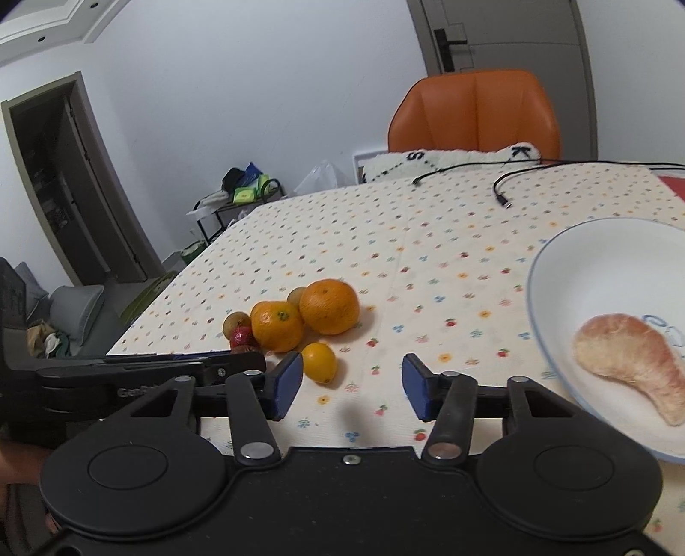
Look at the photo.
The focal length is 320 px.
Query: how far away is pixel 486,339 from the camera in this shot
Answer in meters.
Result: 0.191 m
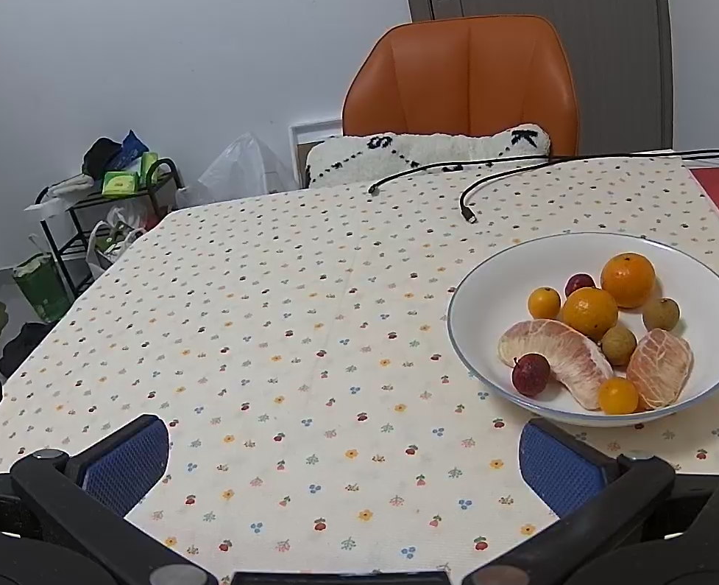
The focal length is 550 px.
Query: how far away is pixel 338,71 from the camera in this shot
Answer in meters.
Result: 1.782 m
